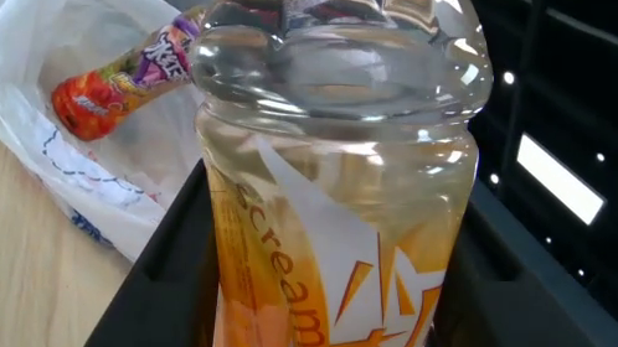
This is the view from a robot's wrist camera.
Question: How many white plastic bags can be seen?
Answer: There is one white plastic bag.

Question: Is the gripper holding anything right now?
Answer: It seems to have a clear container with an orange and white design right in front of it, but the contact itself is hard to make out.

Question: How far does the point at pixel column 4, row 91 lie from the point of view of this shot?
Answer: 30 cm

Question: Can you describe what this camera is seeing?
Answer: A clear, shiny container with an orange and white design fills the middle of the view, very close to the camera. To the left, a white plastic bag with a colorful red, yellow and purple item in it rests on a light wood surface. The right side is mostly black, with a bright white rectangle and several small bright spots.

